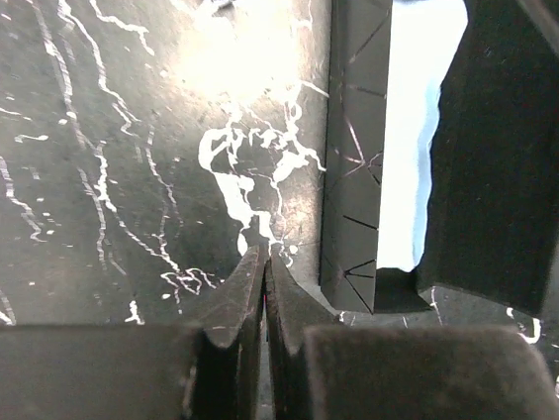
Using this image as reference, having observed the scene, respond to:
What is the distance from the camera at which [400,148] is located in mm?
191

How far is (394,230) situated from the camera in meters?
0.200

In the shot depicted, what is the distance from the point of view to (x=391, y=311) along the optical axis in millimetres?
192

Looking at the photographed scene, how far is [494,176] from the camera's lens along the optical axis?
0.194m

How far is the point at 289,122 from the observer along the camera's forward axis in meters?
0.193

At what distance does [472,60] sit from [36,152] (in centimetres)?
21.3

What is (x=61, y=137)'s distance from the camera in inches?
7.12

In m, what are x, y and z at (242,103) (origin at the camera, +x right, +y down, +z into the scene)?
(-0.018, -0.052, 0.188)

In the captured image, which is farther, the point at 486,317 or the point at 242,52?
the point at 486,317

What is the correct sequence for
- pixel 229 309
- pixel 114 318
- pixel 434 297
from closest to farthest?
pixel 229 309, pixel 114 318, pixel 434 297

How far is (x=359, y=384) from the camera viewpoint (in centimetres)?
3.1

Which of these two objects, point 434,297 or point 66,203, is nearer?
point 66,203

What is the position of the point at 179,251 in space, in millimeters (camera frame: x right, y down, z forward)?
(-52, 21, 200)

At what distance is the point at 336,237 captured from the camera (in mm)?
183

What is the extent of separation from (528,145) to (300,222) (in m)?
0.114

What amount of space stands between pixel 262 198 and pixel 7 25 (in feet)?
0.459

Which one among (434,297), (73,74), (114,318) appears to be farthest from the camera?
(434,297)

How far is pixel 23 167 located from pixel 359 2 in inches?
6.70

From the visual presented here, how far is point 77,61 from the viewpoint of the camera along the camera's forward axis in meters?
0.175

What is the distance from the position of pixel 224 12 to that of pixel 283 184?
0.283ft

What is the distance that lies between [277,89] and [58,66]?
10.2cm

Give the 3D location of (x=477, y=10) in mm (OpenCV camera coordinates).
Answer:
(93, -94, 183)
